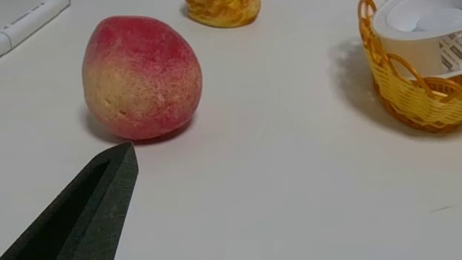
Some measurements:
Which side, left or right, should the arm veer to avoid clipping the basket near (433, 102)?

left

Moving the peach away from the photo's centre by pulling: which side is the puller on, right or left?

left

If this photo were flipped top-to-bottom, on which side would the peach appear, right or left?

left

